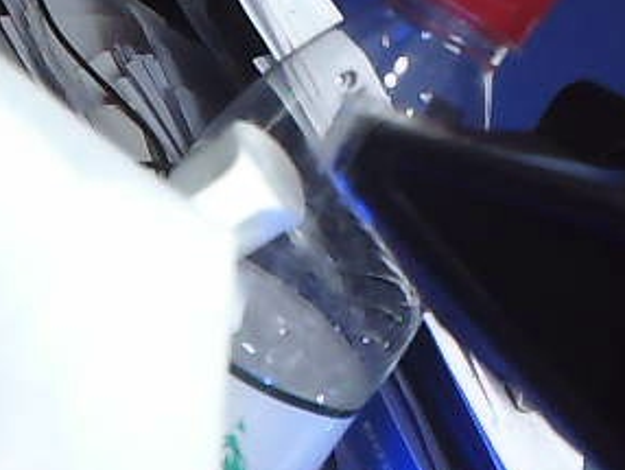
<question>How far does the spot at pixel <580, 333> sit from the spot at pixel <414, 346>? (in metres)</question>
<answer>Estimated: 0.320 metres.</answer>
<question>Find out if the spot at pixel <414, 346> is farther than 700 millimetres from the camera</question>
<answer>no</answer>
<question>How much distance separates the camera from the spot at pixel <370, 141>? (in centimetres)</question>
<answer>14.3 centimetres.</answer>
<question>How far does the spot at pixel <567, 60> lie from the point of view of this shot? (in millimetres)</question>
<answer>I'd estimate 693 millimetres.</answer>
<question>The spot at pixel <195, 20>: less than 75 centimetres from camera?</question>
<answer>yes</answer>
